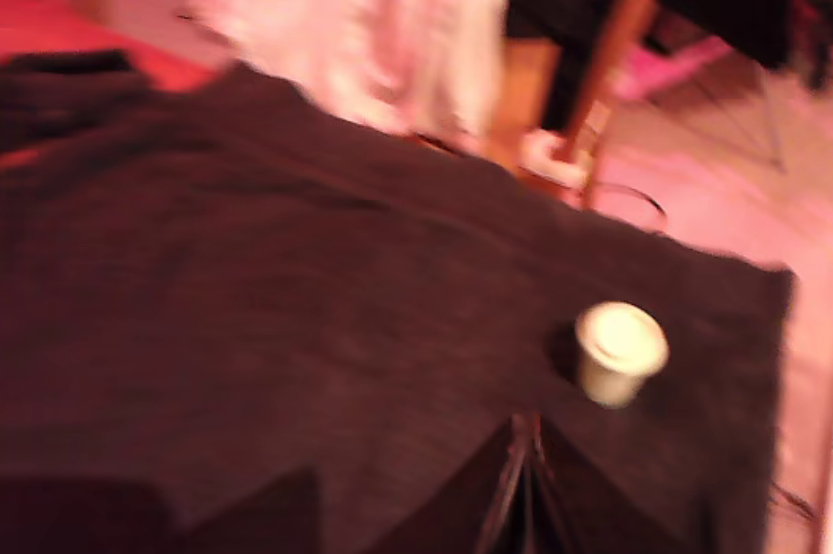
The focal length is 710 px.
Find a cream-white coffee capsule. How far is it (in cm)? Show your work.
Pixel: (618, 353)
Edges: (580, 383), (648, 315)
Apparent size = sqrt((648 - 580)^2 + (383 - 315)^2) = 96 px
Real size: about 4.5 cm
Distance from the camera = focal length * real size / apparent size = 710 * 4.5 / 96 = 33.3 cm
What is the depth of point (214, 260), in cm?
37.2
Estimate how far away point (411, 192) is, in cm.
41.9
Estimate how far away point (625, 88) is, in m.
2.010
